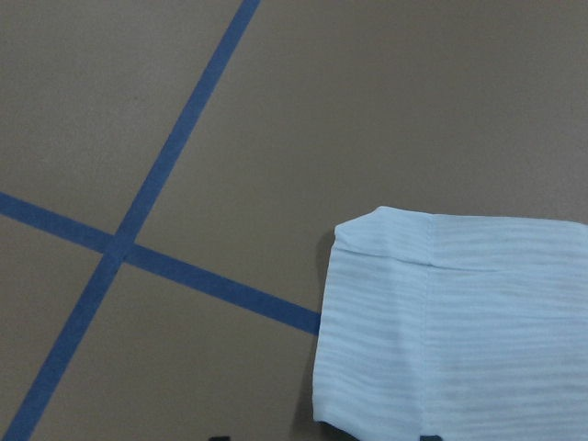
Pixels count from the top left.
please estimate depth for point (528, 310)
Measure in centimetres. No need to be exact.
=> 20 centimeters
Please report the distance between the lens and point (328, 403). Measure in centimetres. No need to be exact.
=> 18 centimeters
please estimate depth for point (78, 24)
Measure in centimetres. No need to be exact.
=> 25 centimeters
